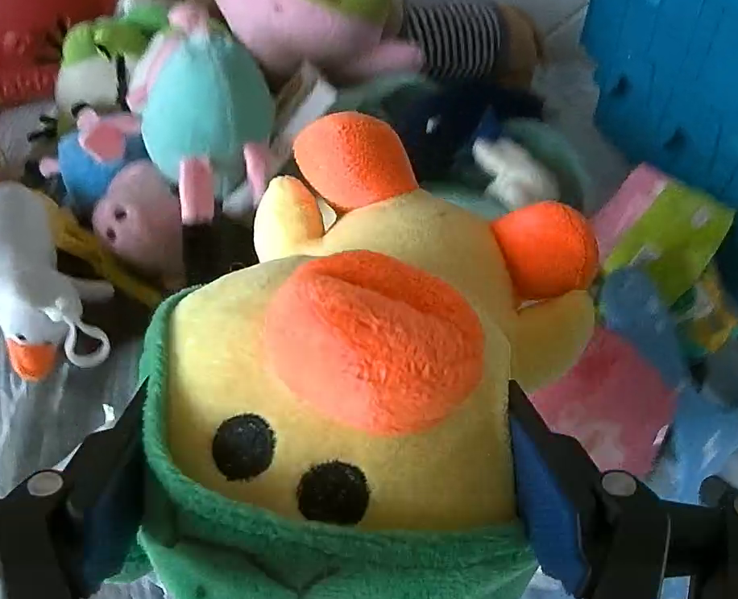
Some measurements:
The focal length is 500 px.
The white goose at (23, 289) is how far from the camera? ~20.0cm.
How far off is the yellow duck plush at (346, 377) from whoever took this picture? ~8.1cm.
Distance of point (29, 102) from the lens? ~49.5cm.
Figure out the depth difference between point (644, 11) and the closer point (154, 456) ~34.5cm.
